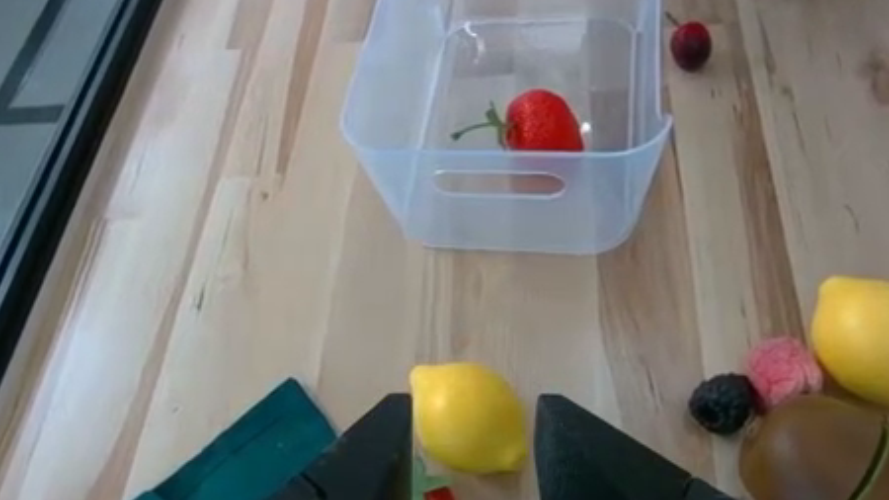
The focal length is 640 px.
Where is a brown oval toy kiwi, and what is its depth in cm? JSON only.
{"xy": [842, 477], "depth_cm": 21.5}
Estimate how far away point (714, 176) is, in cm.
32.8
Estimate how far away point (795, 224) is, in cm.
30.8
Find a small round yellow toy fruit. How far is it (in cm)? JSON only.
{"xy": [469, 412], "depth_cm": 26.1}
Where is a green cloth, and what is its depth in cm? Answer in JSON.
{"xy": [279, 435], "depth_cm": 30.2}
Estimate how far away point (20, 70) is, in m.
2.025
